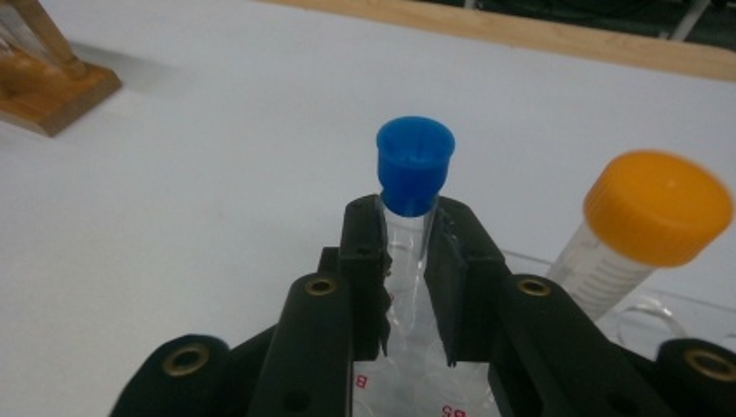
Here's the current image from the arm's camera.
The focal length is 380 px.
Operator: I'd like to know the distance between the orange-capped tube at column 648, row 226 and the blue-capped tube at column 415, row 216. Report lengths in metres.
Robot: roughly 0.042 m
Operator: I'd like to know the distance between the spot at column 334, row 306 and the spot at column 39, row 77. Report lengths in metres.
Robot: roughly 0.349 m
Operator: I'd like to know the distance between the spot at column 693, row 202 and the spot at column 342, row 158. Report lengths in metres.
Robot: roughly 0.195 m
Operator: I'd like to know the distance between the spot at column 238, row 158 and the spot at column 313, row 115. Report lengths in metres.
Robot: roughly 0.062 m
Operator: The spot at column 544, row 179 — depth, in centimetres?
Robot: About 22.9 cm from the camera.
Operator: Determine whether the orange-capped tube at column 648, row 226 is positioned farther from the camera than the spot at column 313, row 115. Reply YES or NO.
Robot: NO
